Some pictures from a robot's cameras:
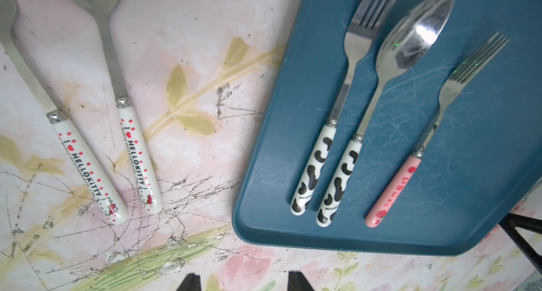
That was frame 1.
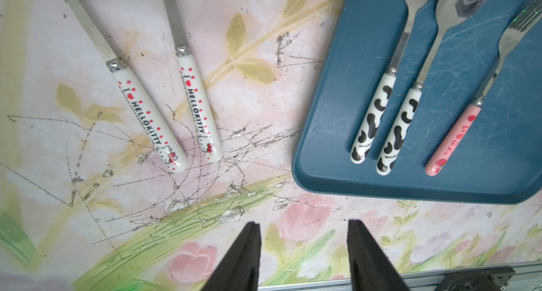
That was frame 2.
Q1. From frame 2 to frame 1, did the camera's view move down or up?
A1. up

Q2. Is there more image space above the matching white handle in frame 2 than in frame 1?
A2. no

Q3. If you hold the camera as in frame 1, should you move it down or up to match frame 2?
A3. down

